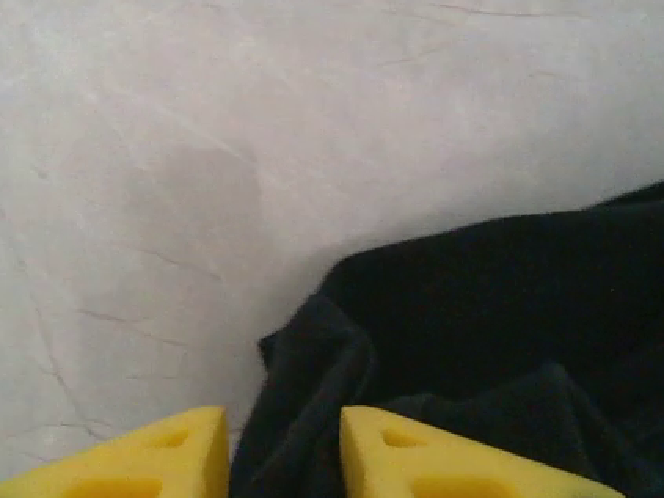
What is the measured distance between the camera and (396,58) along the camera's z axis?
0.147 metres

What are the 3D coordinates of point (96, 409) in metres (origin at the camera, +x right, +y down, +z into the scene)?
(-0.053, 0.036, 0.138)

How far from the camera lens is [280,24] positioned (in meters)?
0.140

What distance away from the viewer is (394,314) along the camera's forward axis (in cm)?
14.6

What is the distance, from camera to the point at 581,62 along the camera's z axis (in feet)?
0.516

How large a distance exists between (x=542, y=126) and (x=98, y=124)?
107 millimetres

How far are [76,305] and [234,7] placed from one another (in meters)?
0.077

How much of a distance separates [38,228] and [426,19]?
10.3 centimetres

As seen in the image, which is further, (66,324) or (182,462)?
(66,324)

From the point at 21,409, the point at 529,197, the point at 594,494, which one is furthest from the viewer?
the point at 529,197

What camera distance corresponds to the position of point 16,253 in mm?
131

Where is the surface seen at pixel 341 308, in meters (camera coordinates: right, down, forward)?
(0.002, 0.013, 0.143)

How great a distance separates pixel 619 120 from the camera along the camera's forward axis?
0.527 ft

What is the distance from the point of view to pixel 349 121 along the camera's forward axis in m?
0.145

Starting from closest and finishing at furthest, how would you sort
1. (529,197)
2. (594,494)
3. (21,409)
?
(594,494), (21,409), (529,197)

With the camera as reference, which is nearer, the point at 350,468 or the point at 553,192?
the point at 350,468

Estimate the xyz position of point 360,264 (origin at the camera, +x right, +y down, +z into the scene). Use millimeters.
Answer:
(6, 3, 146)

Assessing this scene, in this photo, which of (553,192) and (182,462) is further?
(553,192)

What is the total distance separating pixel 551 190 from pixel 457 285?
0.120 feet

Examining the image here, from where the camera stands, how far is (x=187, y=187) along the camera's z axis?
0.138m

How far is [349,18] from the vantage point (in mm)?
143

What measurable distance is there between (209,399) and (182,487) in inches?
3.08

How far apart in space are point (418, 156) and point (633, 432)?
0.254ft
